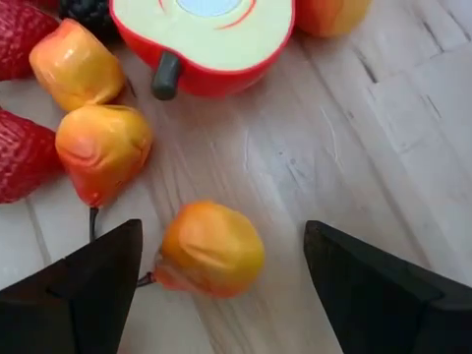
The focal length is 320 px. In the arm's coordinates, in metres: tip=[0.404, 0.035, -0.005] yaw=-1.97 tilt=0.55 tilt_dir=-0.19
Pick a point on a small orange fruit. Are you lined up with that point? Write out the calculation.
Small orange fruit: at (208, 245)
Going straight down, the gripper lands at: (225, 232)
Error right in the image: about -0.004 m
Error up in the image: about -0.004 m
Image right, in the arm's axes = (cos(yaw), sin(yaw)) = (cos(-1.97), sin(-1.97)) = (-0.389, -0.921)
Image up, in the arm's axes = (-sin(yaw), cos(yaw)) = (0.921, -0.389)
Move = error right * image right + error up * image up = -0.004 * (-0.389, -0.921) + (-0.004) * (0.921, -0.389) = (-0.002, 0.005) m
Goal = tip + move = (0.404, 0.035) + (-0.002, 0.005) = (0.402, 0.040) m
Length of the move = sqrt((-0.002)^2 + 0.005^2) = 0.005 m
Lined up (within 0.02 m)? 0.005 < 0.02, so yes
